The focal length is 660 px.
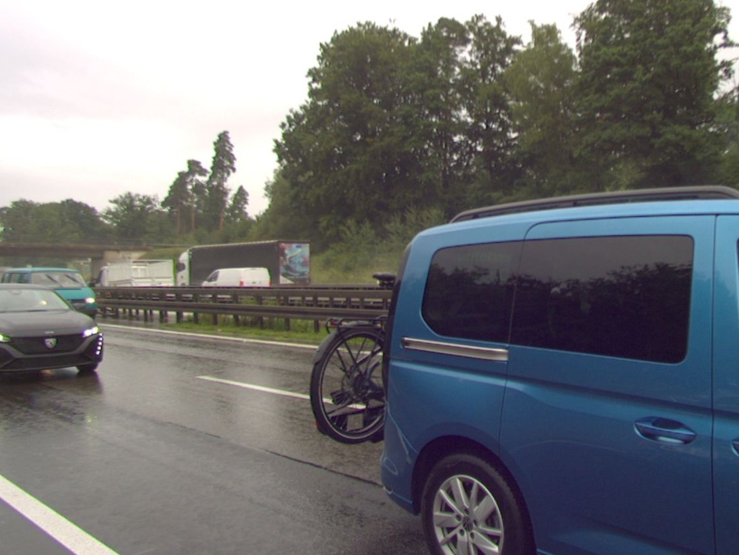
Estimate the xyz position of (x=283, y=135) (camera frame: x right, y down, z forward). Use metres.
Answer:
(-9.24, -15.26, 74.81)

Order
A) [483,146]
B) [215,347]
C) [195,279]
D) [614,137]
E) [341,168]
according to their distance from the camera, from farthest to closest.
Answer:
1. [341,168]
2. [483,146]
3. [614,137]
4. [195,279]
5. [215,347]

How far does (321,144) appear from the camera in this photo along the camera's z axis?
233ft

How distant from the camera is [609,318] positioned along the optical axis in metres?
2.54

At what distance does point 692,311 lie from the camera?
236 cm

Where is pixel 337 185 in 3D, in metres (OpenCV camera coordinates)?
(-3.11, -9.37, 69.95)

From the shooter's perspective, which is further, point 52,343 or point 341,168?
point 341,168

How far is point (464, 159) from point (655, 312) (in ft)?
220

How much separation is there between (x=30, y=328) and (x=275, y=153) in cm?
6661

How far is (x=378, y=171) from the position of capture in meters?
65.2

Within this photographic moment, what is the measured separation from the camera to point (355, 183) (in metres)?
70.4

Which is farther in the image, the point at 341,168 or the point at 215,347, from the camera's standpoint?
the point at 341,168

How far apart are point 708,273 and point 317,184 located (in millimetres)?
70340

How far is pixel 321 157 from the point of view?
70.1 metres

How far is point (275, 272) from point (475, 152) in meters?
37.6

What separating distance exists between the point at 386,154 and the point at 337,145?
5094 mm

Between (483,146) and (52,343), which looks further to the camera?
(483,146)

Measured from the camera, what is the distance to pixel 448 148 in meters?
67.7

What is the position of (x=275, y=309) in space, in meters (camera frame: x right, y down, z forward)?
(-2.64, 0.89, 19.69)

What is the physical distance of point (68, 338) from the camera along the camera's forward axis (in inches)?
437

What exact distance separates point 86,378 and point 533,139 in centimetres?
4463

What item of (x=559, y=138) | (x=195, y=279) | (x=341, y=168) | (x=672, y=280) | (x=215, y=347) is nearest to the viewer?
(x=672, y=280)

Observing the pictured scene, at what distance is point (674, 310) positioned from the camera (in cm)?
232
